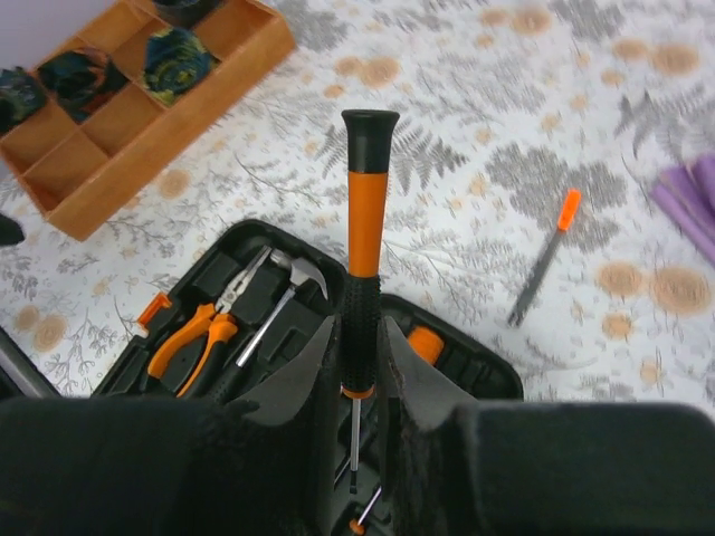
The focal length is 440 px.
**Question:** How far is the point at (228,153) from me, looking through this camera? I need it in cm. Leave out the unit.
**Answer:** 49.4

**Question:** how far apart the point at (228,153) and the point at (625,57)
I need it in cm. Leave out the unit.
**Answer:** 42.2

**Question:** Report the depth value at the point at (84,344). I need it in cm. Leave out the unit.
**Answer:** 43.1

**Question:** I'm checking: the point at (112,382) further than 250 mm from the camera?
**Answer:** yes

